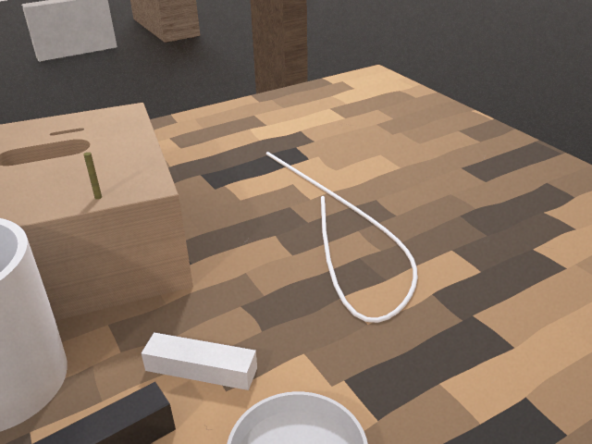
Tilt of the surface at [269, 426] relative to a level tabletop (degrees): 0°
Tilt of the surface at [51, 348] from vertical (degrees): 1°
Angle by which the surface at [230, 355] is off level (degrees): 0°
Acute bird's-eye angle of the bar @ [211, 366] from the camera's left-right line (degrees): 14°
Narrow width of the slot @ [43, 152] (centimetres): 2.7 centimeters
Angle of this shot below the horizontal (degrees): 35°
